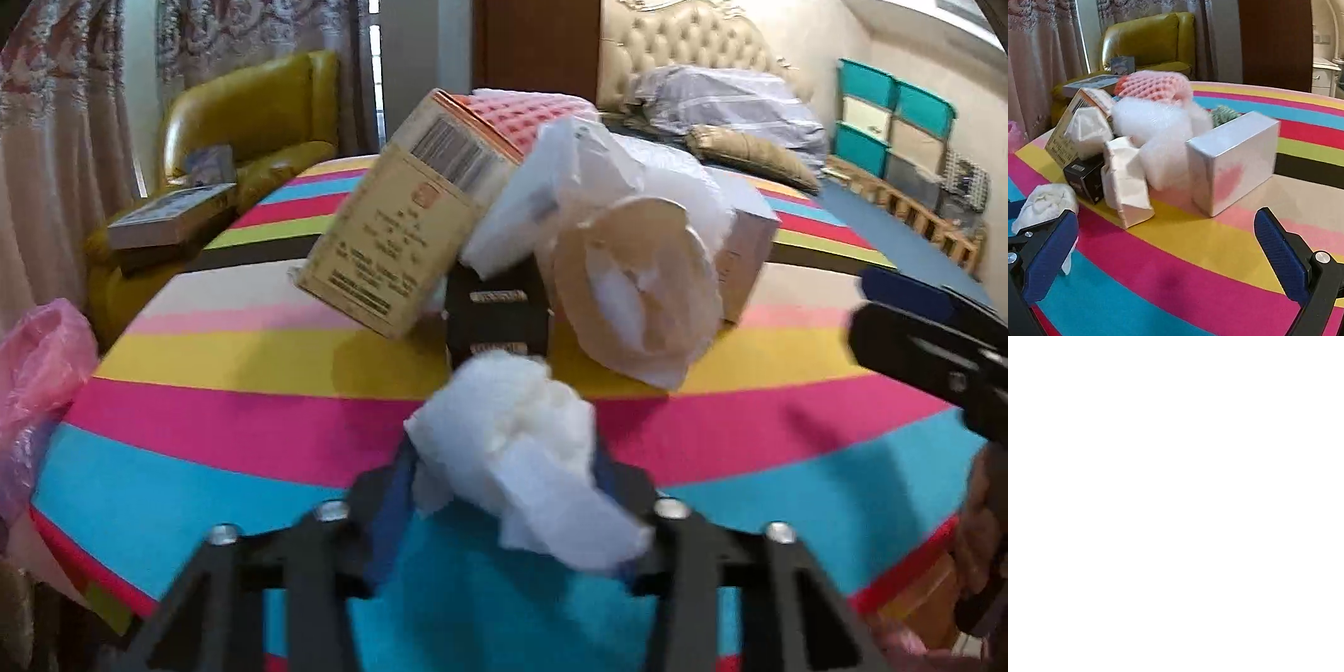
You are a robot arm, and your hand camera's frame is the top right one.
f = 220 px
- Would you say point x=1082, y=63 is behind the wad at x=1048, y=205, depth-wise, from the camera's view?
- yes
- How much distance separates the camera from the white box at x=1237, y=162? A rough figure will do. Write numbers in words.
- seventeen centimetres
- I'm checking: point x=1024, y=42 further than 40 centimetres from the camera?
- yes
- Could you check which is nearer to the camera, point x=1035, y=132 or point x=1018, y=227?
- point x=1018, y=227
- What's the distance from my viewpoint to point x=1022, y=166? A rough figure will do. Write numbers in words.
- thirty-two centimetres
